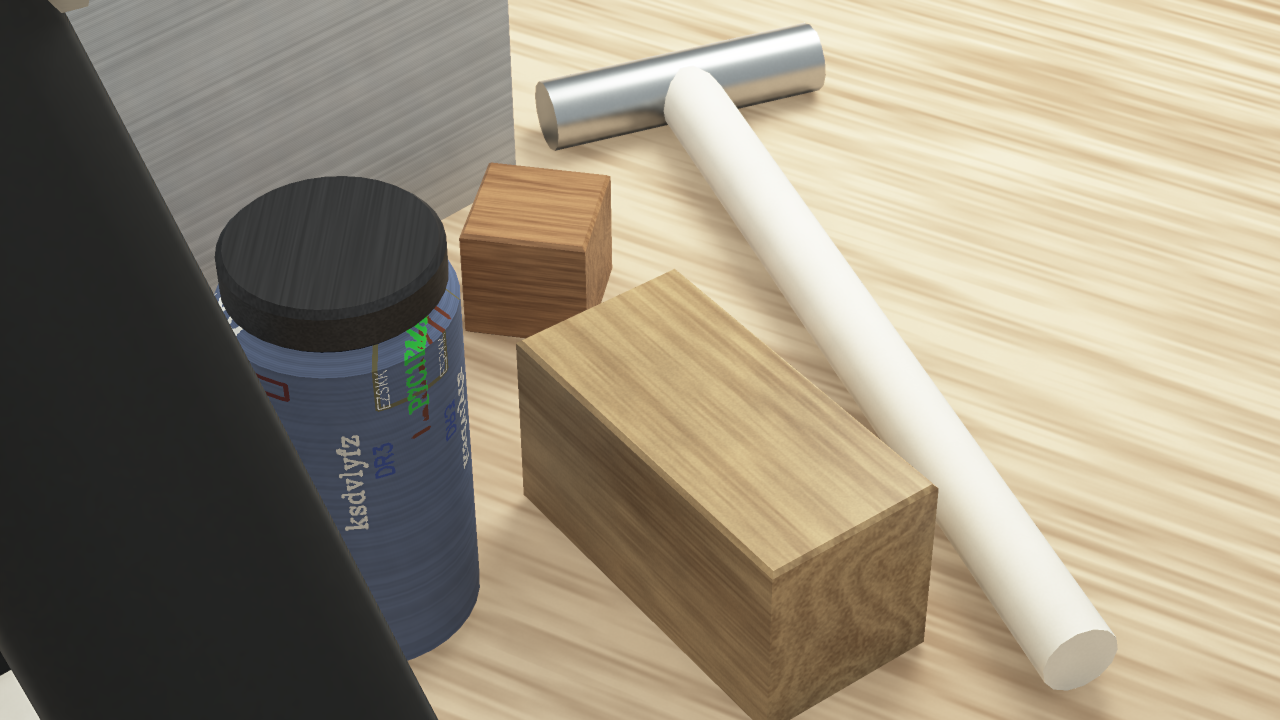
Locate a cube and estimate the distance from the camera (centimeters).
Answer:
(534, 249), 85.1 centimeters

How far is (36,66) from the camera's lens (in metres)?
0.470

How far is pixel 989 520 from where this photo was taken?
30.48 inches

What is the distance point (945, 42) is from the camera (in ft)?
3.340

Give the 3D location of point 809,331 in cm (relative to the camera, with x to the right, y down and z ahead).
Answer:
(5.8, -1.0, 86.6)

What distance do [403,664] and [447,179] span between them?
41.3 centimetres

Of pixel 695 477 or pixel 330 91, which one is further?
pixel 330 91

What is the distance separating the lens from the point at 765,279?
90.3 cm

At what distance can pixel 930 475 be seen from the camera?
796mm

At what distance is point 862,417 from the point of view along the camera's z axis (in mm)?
847

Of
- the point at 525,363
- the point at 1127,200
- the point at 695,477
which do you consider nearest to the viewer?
the point at 695,477

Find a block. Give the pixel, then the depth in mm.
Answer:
[726, 495], 722 mm

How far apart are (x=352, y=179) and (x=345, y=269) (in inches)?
1.61

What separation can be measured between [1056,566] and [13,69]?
0.398 meters

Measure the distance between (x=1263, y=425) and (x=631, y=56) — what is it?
0.307 metres

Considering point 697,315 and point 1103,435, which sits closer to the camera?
point 697,315

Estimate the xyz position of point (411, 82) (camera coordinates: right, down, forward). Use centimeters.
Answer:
(-8.0, -9.7, 88.4)

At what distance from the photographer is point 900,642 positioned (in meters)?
0.759

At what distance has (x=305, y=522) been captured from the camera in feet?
1.663
